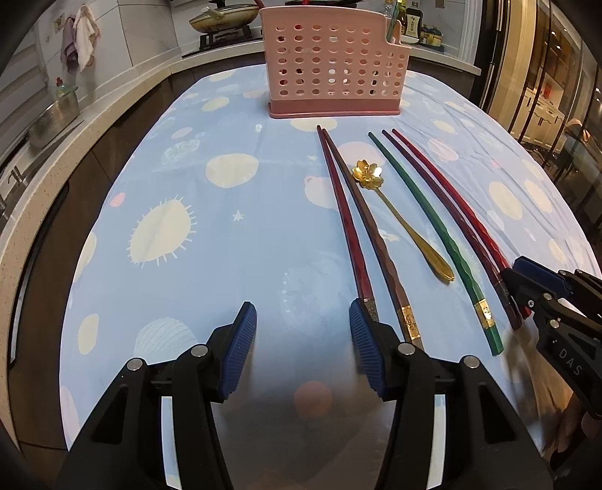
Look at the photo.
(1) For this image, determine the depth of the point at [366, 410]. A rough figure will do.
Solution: around 9 centimetres
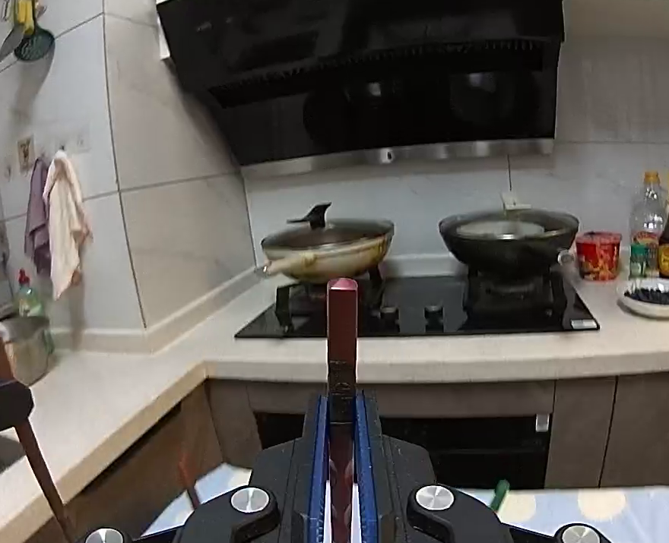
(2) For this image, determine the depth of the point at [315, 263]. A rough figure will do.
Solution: around 103 centimetres
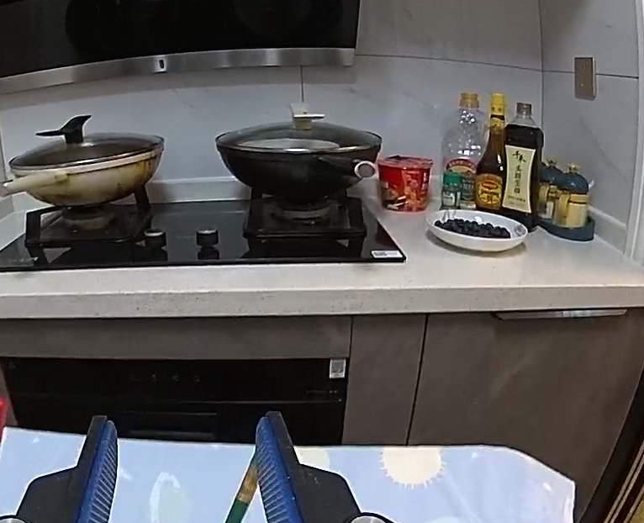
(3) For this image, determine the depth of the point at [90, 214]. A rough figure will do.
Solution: around 99 centimetres
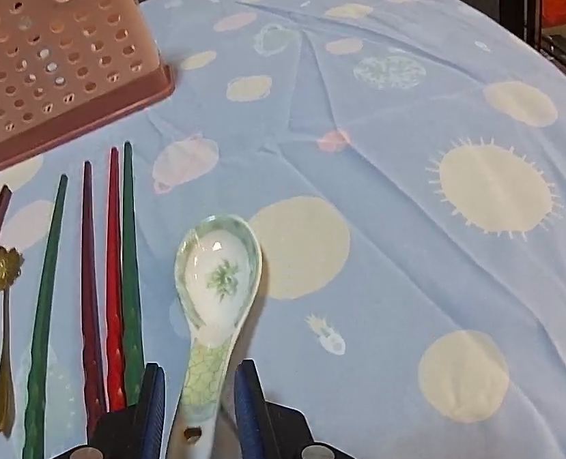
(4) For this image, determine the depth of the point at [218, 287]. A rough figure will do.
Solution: around 17 centimetres
